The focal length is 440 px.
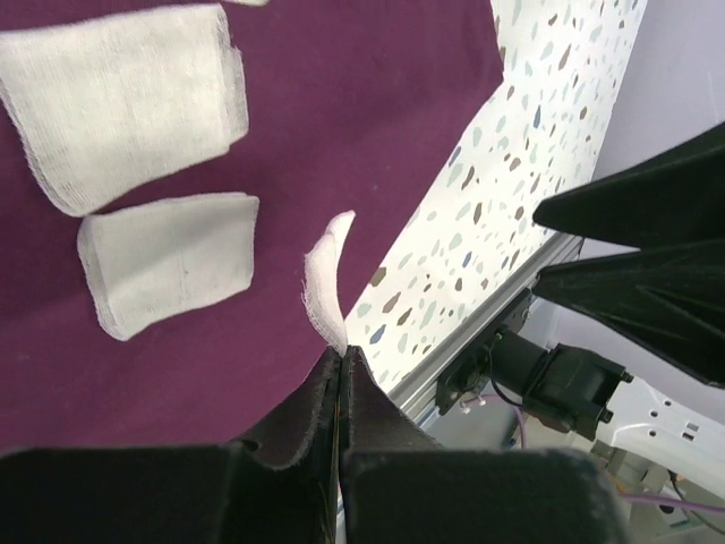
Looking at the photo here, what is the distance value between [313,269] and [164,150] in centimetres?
7.1

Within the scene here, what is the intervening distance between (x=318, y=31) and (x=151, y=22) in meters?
0.070

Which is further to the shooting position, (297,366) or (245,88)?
(297,366)

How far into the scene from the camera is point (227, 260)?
0.635 feet

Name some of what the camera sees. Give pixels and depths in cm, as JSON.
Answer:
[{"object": "surgical pack", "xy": [175, 261], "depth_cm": 17.2}]

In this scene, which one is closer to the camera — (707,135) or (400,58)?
(707,135)

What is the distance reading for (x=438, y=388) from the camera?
48.1cm

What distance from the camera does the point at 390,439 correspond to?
7.4 centimetres

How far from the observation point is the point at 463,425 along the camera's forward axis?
2.068 feet

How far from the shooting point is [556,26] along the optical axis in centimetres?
34.3

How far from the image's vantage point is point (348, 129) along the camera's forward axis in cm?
21.7

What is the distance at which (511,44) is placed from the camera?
304mm

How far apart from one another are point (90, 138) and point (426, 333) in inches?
12.49

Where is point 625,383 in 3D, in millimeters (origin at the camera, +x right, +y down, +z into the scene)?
(253, 107, 433)

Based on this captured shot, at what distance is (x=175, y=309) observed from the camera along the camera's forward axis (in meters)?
0.182

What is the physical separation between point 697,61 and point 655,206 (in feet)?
1.504

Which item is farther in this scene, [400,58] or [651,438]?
[651,438]

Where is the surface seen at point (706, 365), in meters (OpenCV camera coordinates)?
(0.131, 0.035, 0.170)
